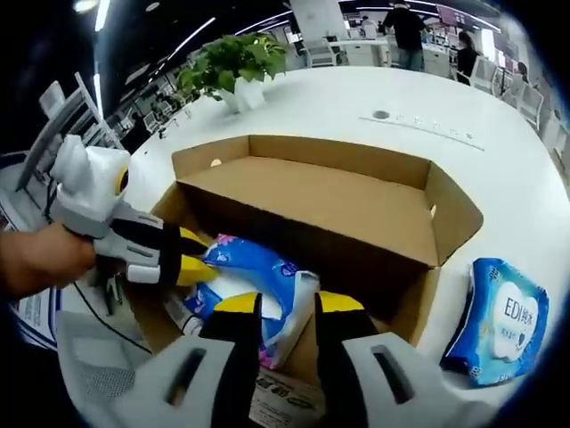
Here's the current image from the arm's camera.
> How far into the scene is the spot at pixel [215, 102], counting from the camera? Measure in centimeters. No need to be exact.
92 centimeters from the camera.
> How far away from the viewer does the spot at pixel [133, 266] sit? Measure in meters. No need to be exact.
It's roughly 0.11 meters from the lens.
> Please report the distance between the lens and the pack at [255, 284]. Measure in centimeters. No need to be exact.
It's roughly 16 centimeters from the lens.
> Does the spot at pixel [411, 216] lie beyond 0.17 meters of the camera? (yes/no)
no
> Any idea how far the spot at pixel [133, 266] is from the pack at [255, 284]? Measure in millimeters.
I get 113 millimeters.
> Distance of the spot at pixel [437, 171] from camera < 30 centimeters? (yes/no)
yes
